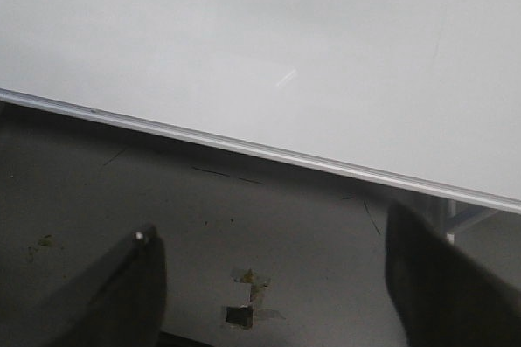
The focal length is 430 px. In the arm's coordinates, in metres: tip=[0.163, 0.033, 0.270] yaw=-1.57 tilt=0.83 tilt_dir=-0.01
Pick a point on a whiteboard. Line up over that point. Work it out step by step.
Whiteboard: at (385, 59)
Going straight down, the gripper lands at: (278, 341)
Offset right in the picture: about 0.105 m
Offset up in the picture: about 0.217 m
Picture right, in the arm's axes = (cos(yaw), sin(yaw)) = (cos(-1.57), sin(-1.57)) = (0.001, -1.000)
Picture up, in the arm's axes = (-sin(yaw), cos(yaw)) = (1.000, 0.001)
Move = offset right * picture right + offset up * picture up = 0.105 * (0.001, -1.000) + 0.217 * (1.000, 0.001) = (0.217, -0.105) m
Goal = tip + move = (0.163, 0.033) + (0.217, -0.105) = (0.380, -0.072) m
Length of the move = sqrt(0.217^2 + (-0.105)^2) = 0.241 m
Lined up to begin with (within 0.02 m)? 0.241 >= 0.02, so no
